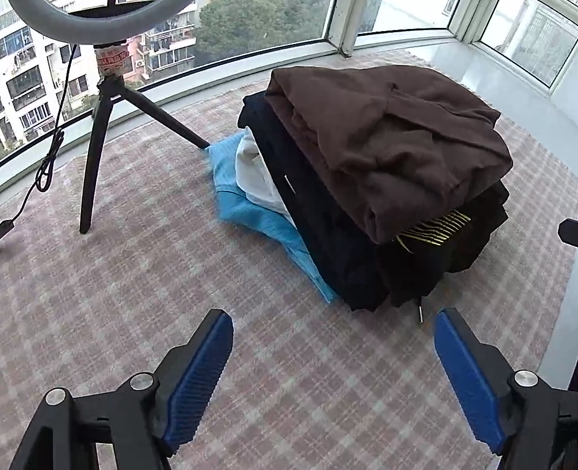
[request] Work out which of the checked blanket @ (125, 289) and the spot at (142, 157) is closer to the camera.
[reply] the checked blanket @ (125, 289)
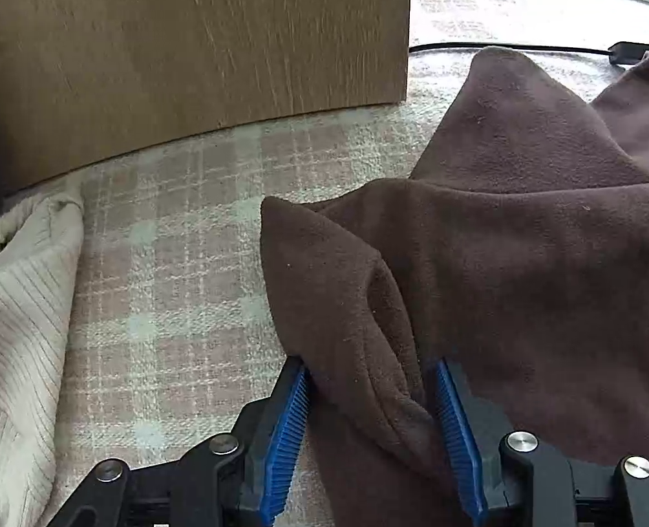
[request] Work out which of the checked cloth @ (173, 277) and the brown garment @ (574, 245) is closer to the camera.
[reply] the brown garment
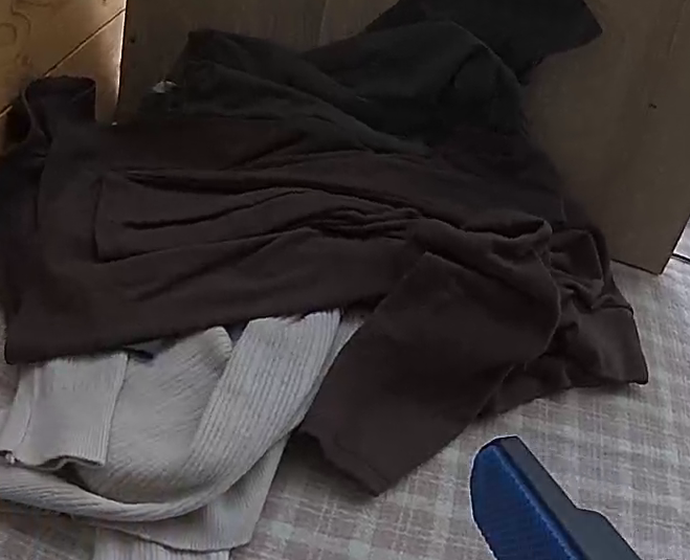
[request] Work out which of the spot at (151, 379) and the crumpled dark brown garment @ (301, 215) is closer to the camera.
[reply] the spot at (151, 379)
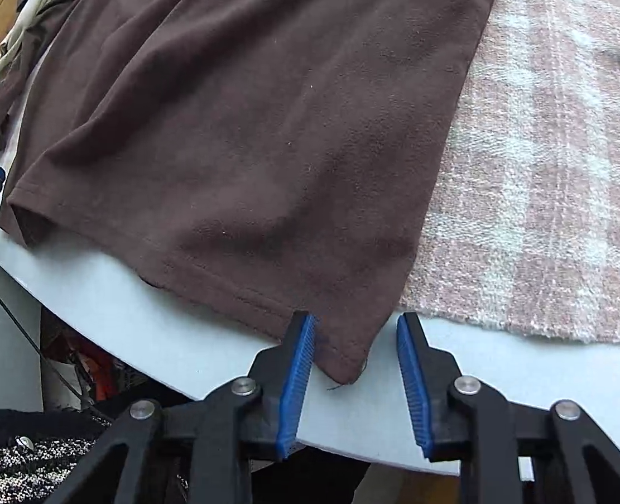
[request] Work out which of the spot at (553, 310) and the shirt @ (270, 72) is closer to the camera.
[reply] the spot at (553, 310)
